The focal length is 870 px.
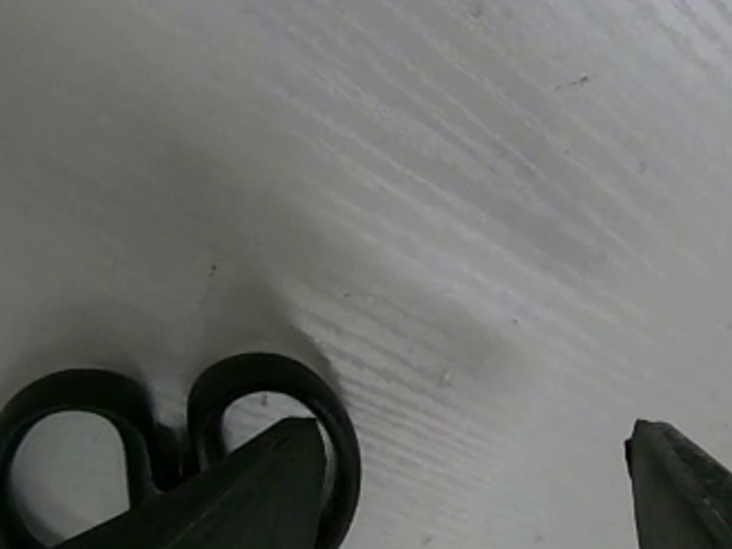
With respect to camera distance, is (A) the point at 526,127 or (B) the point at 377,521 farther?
(B) the point at 377,521

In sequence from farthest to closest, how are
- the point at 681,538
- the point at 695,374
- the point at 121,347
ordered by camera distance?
the point at 695,374 > the point at 121,347 > the point at 681,538

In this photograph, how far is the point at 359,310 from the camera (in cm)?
15.8

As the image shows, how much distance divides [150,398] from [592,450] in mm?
90

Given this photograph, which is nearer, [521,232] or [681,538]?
[681,538]

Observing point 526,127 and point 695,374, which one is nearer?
point 526,127

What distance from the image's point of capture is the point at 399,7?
0.138 m

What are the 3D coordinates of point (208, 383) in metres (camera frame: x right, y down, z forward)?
(-0.027, 0.019, 0.156)

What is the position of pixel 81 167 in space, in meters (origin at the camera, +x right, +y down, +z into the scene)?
(-0.042, -0.016, 0.141)

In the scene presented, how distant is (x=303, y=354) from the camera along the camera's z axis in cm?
16.0

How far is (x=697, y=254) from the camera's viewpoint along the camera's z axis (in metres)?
0.165

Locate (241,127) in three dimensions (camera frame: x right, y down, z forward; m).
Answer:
(-0.019, -0.023, 0.142)

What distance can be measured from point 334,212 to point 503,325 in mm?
40

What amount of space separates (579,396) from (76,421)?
9.5 cm

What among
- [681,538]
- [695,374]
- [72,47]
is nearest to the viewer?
[681,538]

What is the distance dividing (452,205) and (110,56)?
0.189ft

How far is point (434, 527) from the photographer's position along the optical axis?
18.3cm

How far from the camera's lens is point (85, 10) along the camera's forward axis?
0.132 meters

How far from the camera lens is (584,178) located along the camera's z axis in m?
0.155

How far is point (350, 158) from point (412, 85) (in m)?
0.016

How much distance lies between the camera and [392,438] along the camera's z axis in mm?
172

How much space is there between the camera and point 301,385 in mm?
159

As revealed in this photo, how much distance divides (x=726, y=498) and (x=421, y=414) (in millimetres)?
81
